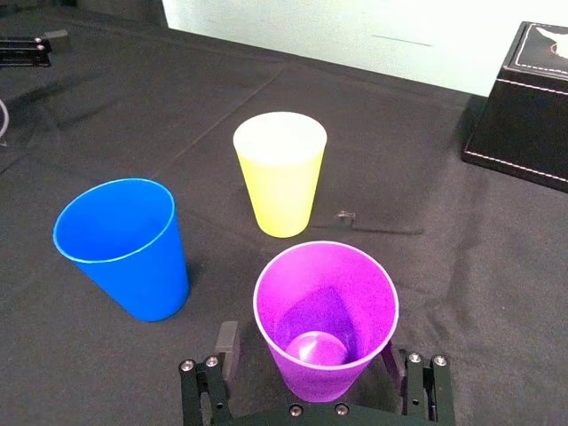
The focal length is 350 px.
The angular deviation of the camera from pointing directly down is 44 deg.
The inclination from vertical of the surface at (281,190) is 9 deg.
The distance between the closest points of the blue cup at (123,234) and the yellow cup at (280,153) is 0.049 meters.
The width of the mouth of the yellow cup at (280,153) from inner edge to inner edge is 0.057 meters.
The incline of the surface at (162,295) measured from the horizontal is 83 deg.
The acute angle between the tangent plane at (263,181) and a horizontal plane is 81 deg.
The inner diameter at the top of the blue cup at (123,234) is 0.060 meters.
